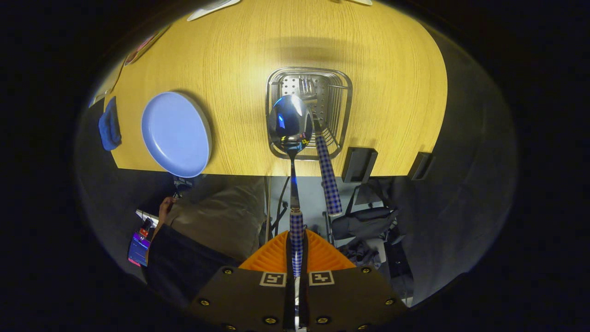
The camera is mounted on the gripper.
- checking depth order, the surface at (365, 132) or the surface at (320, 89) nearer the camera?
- The surface at (320, 89)
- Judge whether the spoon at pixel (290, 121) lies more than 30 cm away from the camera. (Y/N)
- N
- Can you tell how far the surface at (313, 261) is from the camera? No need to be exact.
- ~8 cm
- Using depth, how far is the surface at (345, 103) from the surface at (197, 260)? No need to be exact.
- ~45 cm
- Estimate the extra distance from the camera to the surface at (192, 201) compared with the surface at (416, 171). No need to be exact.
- ~10 cm
